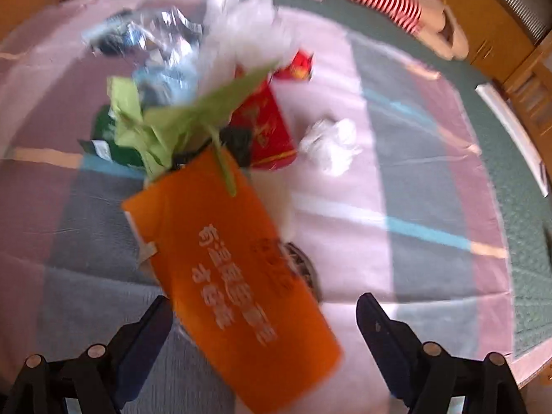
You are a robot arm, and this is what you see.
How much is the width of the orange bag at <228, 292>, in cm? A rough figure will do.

Approximately 6 centimetres.

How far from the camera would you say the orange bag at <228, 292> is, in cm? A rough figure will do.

Approximately 12 centimetres.

